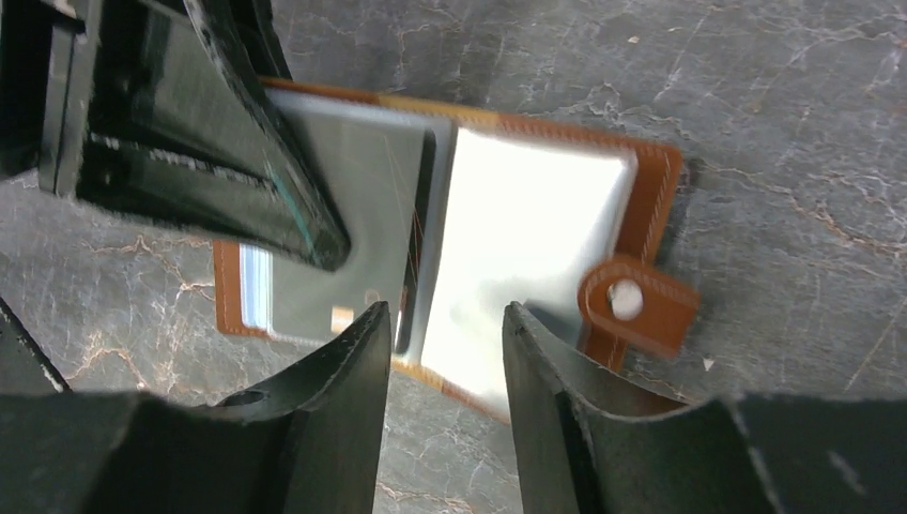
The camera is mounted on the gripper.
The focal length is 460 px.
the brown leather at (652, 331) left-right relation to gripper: Right
